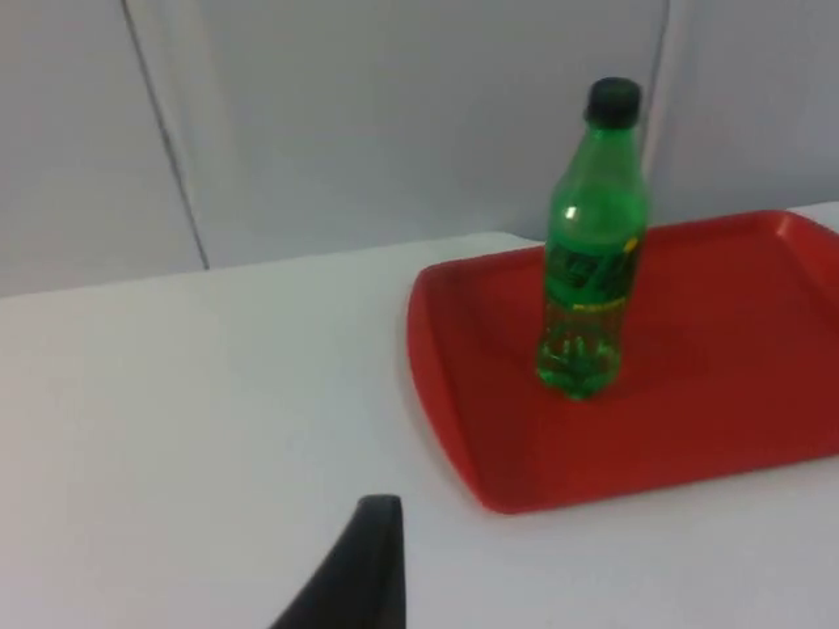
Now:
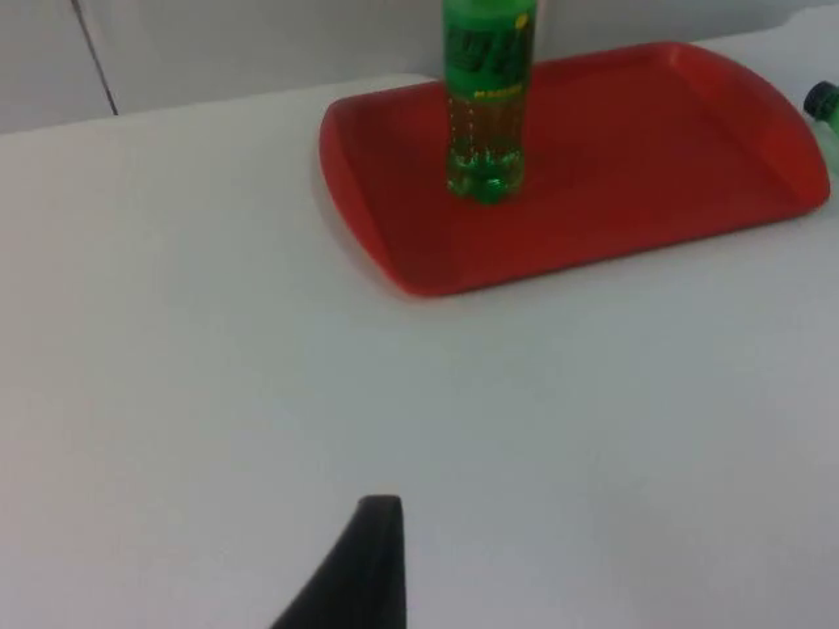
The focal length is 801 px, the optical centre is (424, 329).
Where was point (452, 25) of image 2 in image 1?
[558, 244]
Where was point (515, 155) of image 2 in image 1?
[611, 347]
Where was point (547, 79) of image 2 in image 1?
[646, 247]
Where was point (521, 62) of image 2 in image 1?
[626, 279]
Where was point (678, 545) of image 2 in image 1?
out of view
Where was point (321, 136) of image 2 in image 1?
[411, 308]
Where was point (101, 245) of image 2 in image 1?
[186, 421]
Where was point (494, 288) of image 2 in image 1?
[586, 505]
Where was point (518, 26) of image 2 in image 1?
[627, 250]
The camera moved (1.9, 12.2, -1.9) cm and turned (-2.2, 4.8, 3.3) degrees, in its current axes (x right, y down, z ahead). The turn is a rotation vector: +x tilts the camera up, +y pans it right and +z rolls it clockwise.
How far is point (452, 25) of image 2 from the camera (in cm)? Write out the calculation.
Same point in image 1: (558, 244)
Lens distortion: small
Corrected for the turn = (558, 244) rotated by (2.2, -4.8, -3.3) degrees = (484, 208)
Parallax in y = 208 - 25 = 183 px
Pixels from centre = 208 - 329 = -121 px
Depth = (focal length * move down - pixels from centre * move ahead) / parallax = (801 * 12.2 - (-121) * (-1.9)) / 183 = (9772.2 - 229.9) / 183 = 9542.3 / 183 = 52.1 cm
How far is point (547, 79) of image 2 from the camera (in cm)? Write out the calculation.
Same point in image 1: (646, 247)
Lens distortion: small
Corrected for the turn = (646, 247) rotated by (2.2, -4.8, -3.3) degrees = (570, 207)
Parallax in y = 207 - 79 = 128 px
Pixels from centre = 207 - 329 = -122 px
Depth = (focal length * move down - pixels from centre * move ahead) / parallax = (801 * 12.2 - (-122) * (-1.9)) / 128 = (9772.2 - 231.8) / 128 = 9540.4 / 128 = 74.5 cm
